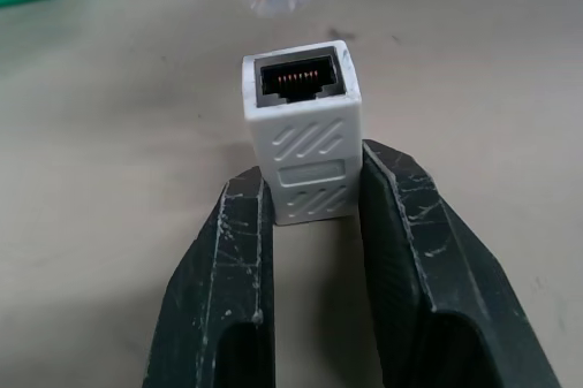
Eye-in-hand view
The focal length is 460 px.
Looking at the white coupler @ (305, 130), how wide is it? I need it in cm. Reply in plain English.
Answer: In reality, the white coupler @ (305, 130) is 1.9 centimeters wide.
Length of the white coupler @ (305, 130) (longest side)? I need it in cm. Reply in plain English.
Answer: A ruler laid along the white coupler @ (305, 130) would read about 3.6 centimeters.
Range to the white coupler @ (305, 130)? I need it in cm. Reply in plain English.
Answer: The depth at the white coupler @ (305, 130) is 8.2 centimeters.
